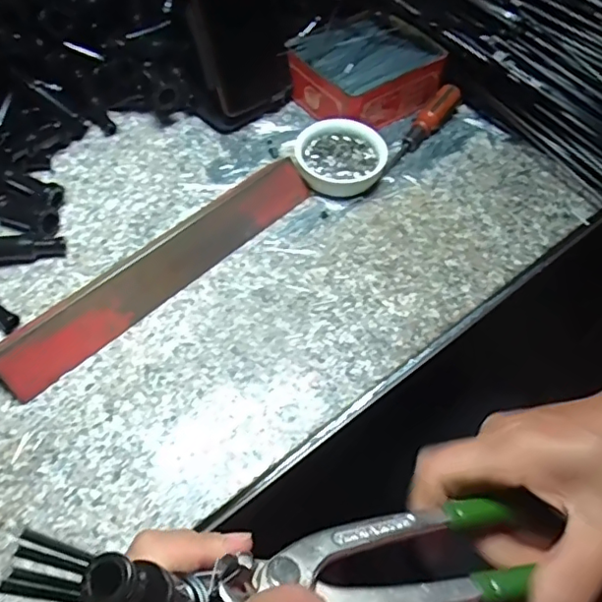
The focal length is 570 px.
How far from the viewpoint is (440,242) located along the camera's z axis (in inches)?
17.44

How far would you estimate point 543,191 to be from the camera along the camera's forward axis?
48.2 cm

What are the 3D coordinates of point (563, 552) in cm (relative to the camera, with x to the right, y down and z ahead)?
(10.4, 10.0, 22.8)

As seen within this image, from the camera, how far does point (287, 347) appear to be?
1.249 feet

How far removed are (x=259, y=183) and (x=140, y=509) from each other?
0.250 m

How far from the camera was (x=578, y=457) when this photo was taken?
0.791 ft

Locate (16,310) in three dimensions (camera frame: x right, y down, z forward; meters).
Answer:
(-0.196, 0.006, 0.385)

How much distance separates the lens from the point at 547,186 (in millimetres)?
485

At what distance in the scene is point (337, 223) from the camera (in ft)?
1.470

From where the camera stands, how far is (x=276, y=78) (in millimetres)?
498

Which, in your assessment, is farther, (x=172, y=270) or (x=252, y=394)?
(x=172, y=270)

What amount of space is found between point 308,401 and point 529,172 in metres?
0.293

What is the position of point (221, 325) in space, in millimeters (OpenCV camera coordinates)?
(-55, 17, 389)

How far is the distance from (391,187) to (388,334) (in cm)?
14.5

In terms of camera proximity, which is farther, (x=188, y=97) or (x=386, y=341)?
(x=188, y=97)

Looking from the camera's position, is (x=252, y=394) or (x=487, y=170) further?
(x=487, y=170)

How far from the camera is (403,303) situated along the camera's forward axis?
40.7cm

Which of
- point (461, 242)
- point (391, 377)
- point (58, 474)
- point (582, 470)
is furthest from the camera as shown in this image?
point (461, 242)

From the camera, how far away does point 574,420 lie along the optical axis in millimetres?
253

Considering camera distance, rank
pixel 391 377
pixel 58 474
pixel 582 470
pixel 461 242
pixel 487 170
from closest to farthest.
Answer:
pixel 582 470 < pixel 58 474 < pixel 391 377 < pixel 461 242 < pixel 487 170

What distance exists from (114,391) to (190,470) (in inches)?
2.84

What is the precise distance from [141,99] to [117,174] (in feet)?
0.271

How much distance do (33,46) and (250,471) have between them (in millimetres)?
390
